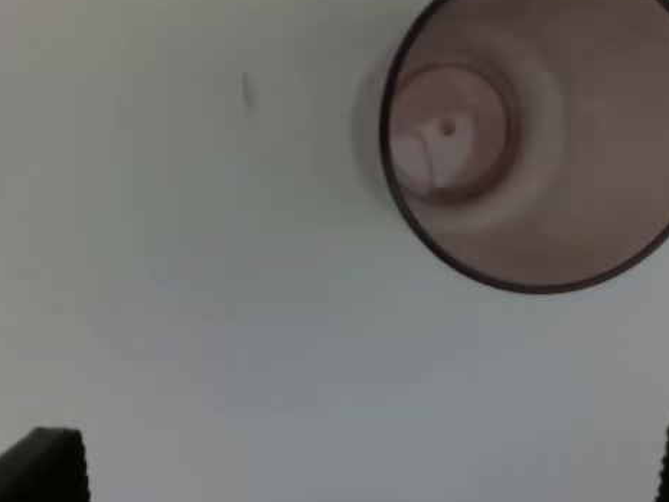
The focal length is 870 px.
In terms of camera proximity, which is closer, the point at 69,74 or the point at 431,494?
the point at 69,74

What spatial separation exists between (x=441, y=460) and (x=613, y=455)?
5.8cm

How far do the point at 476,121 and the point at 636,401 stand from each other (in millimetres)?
108

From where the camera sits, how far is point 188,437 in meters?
0.284

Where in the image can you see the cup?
[545, 119]

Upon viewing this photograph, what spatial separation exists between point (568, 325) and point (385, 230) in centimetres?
6.9

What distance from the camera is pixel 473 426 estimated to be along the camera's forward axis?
29.2 centimetres

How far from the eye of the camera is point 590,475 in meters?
0.297

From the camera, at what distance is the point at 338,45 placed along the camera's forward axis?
273mm

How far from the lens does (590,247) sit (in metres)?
0.207

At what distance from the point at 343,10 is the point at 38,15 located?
93 mm

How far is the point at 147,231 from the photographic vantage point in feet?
0.902

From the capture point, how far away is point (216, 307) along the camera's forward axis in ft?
0.917

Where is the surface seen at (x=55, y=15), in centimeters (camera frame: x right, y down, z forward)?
(-8.4, -7.1, 26.6)

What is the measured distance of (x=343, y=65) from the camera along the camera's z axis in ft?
0.899

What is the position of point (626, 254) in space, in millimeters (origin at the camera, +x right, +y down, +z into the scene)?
(64, 1, 192)
